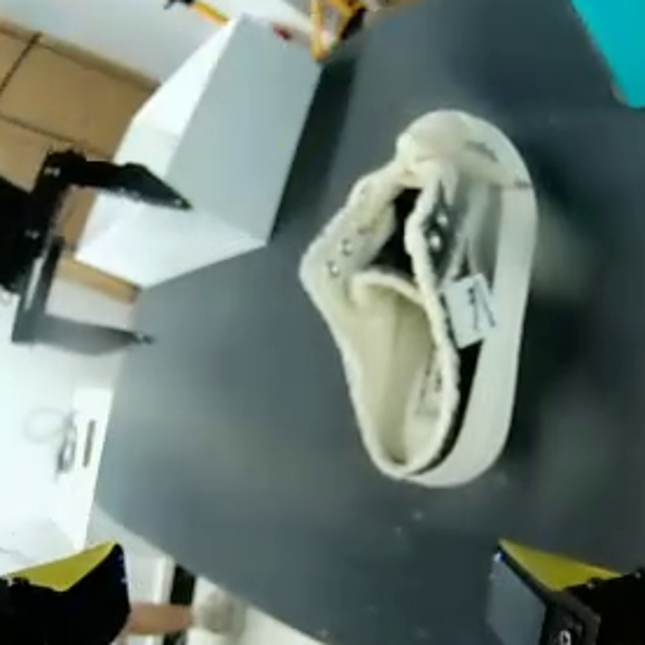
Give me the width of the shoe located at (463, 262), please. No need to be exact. Looks like 13 cm.
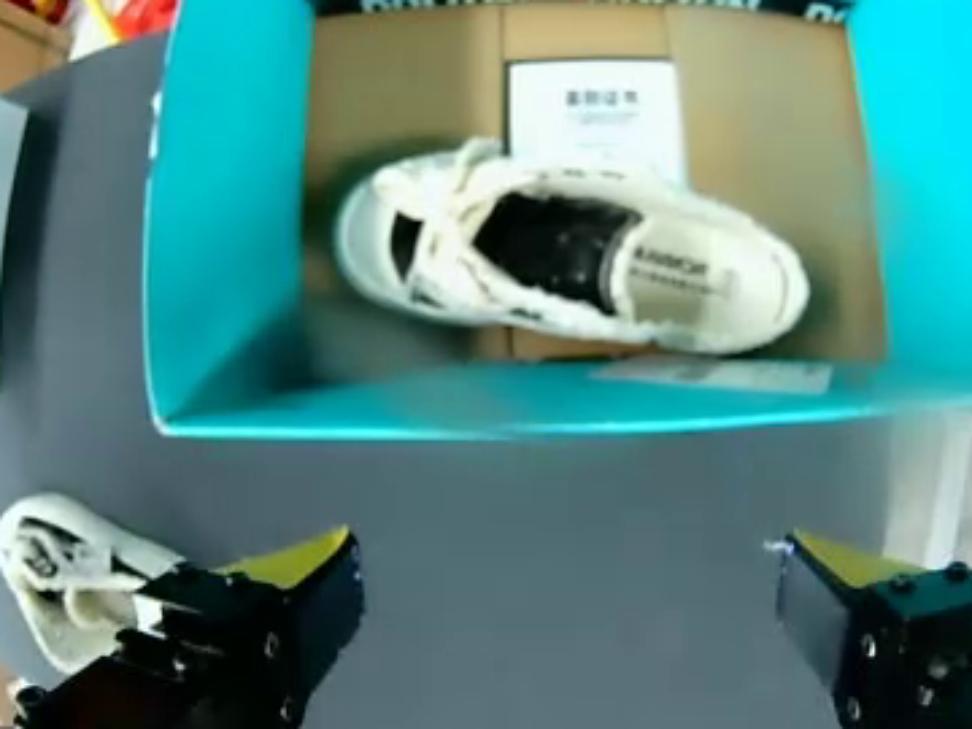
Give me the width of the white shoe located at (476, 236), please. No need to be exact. Looks like 8 cm.
